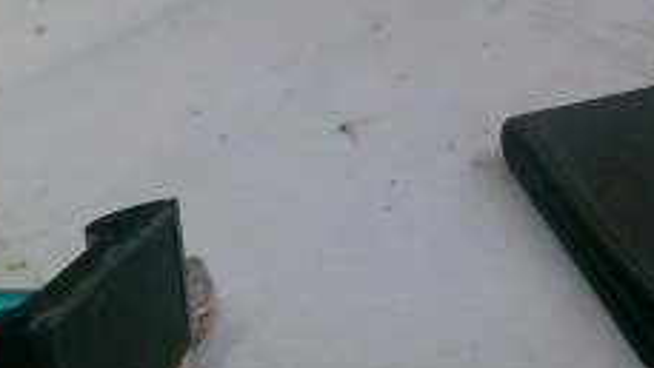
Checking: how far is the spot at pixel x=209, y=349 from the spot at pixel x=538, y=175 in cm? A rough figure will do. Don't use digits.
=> eleven centimetres
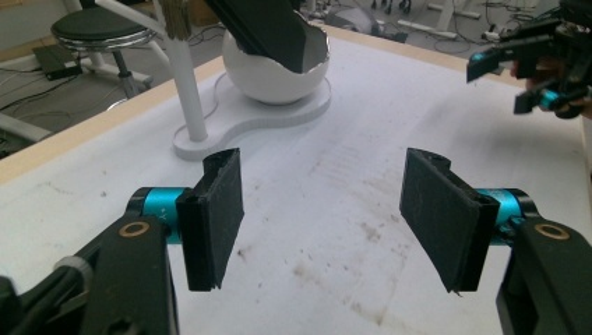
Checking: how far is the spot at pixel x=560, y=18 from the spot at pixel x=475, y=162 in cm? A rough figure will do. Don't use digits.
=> seventeen centimetres
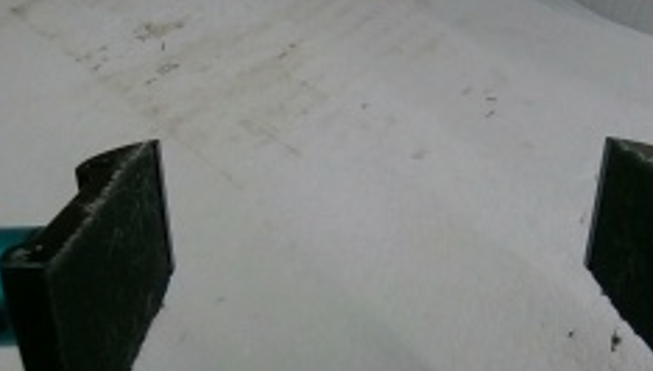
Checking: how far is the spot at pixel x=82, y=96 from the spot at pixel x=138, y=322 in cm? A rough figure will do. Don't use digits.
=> seventeen centimetres
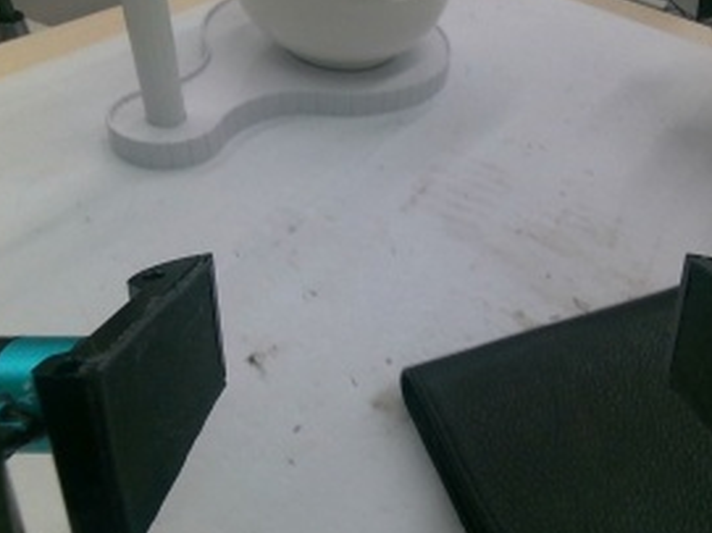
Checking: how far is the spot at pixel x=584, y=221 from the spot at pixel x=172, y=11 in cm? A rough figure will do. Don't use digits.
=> thirty-five centimetres
